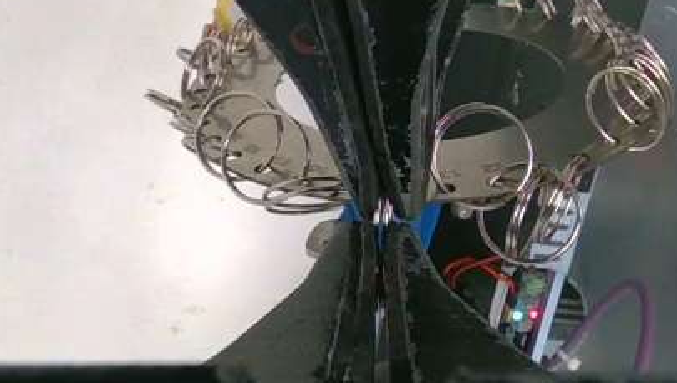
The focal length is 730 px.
what depth is the point at (44, 29) at
Answer:
about 41.1 cm
For this image, determine the depth of the point at (116, 7).
Answer:
about 40.5 cm
Estimate how far from the lens the point at (515, 84) is.
Answer:
about 41.5 cm
Tell me which of the point at (550, 350) and the point at (122, 17) sits nearer to the lens.
Answer:
the point at (122, 17)
Roughly how far is the point at (515, 84) from the point at (209, 211) in the actual scene?
Answer:
about 20.1 cm
